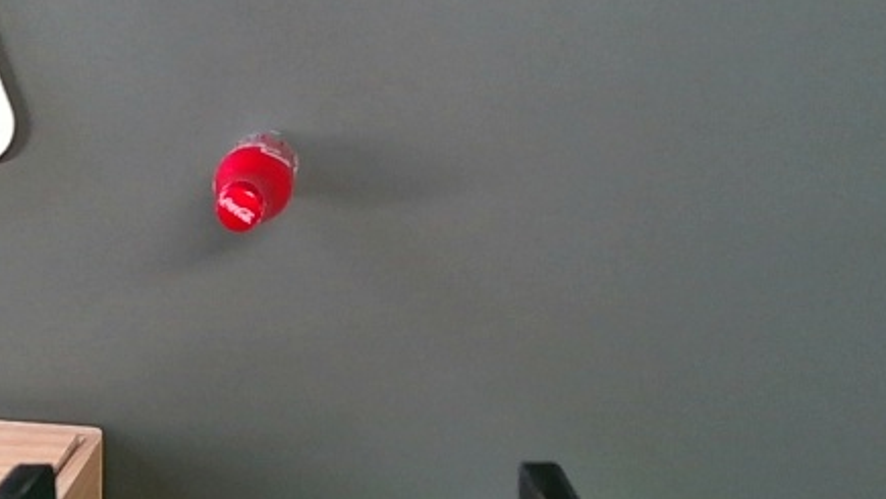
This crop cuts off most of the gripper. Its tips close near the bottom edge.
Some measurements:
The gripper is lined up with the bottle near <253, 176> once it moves 40 millimetres to the left and 29 millimetres up.
